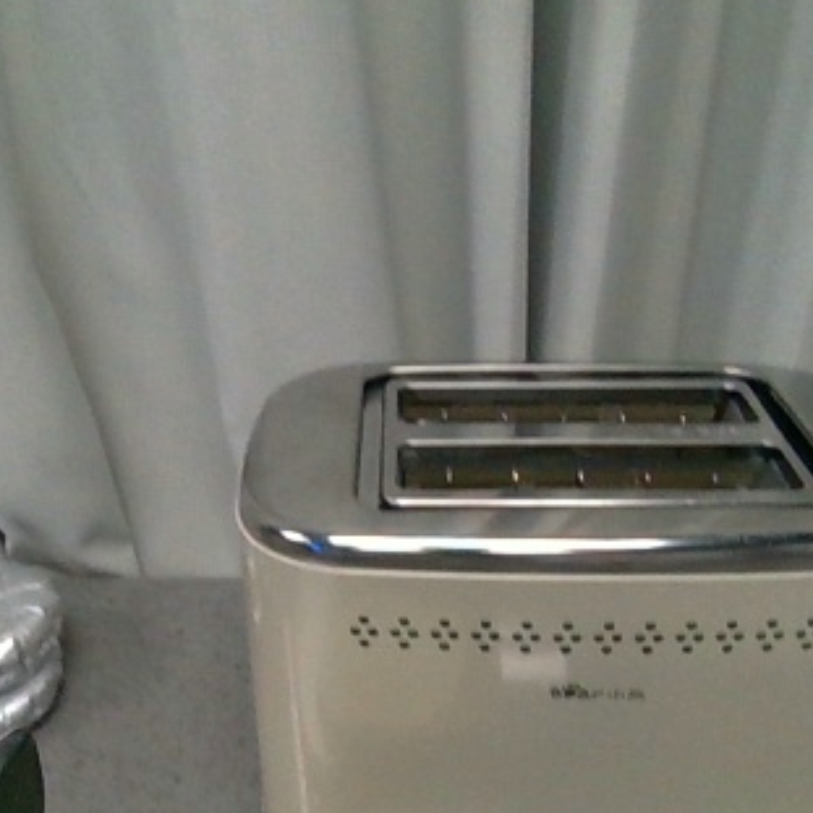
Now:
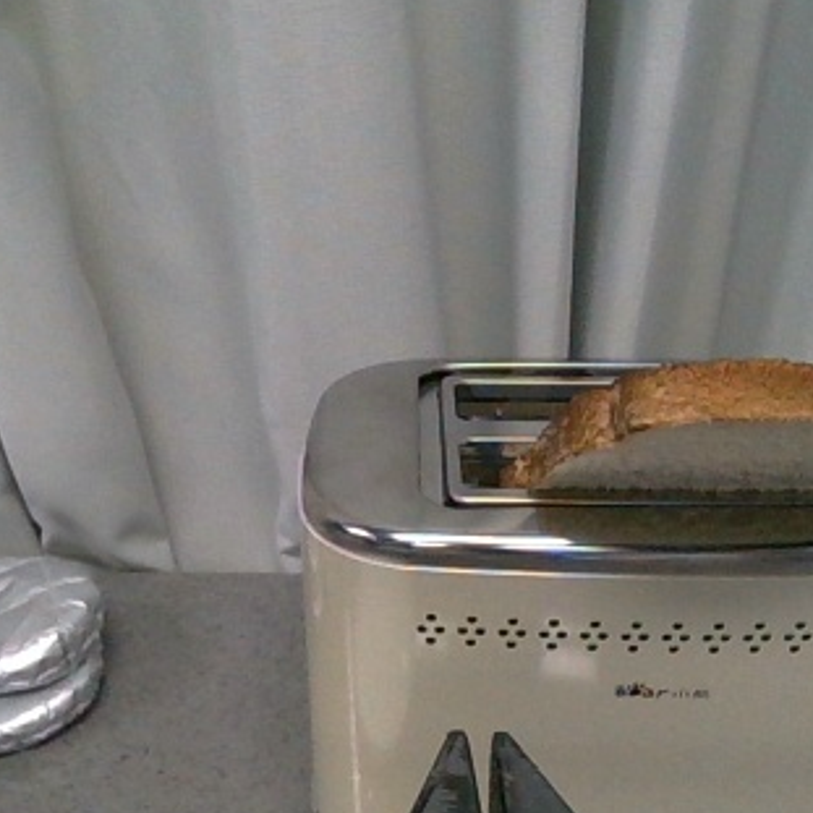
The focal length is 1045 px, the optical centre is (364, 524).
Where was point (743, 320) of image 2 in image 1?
[703, 321]
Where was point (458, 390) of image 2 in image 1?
[402, 394]
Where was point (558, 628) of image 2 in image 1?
[490, 630]
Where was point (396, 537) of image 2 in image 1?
[330, 540]
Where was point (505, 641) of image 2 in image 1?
[439, 643]
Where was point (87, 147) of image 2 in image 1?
[42, 154]
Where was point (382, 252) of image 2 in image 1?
[337, 256]
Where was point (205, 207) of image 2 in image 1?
[161, 213]
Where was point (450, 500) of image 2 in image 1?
[385, 503]
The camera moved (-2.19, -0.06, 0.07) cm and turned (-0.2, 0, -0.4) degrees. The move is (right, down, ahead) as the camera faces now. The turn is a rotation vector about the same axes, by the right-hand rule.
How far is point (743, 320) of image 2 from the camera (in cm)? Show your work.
In image 1: (703, 321)
Lens distortion: small
Without the rotation = (703, 321) rotated by (0.2, 0, 0.4) degrees = (705, 320)
Shift in x = 705 − 743 = -38 px
Pixels from centre = 705 − 364 = 341 px
Depth = (focal length × move right − pixels from centre × move ahead) / shift = (1045 × (-2.19) − 341 × 0.07) / (-38) = (-2288.55 − 23.87) / (-38) = -2312.42 / (-38) = 60.9 cm
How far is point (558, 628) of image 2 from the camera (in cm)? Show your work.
In image 1: (490, 630)
Lens distortion: small
Without the rotation = (490, 630) rotated by (0.2, 0, 0.4) degrees = (489, 627)
Shift in x = 489 − 558 = -69 px
Pixels from centre = 489 − 364 = 125 px
Depth = (focal length × move right − pixels from centre × move ahead) / shift = (1045 × (-2.19) − 125 × 0.07) / (-69) = (-2288.55 − 8.75) / (-69) = -2297.3 / (-69) = 33.3 cm
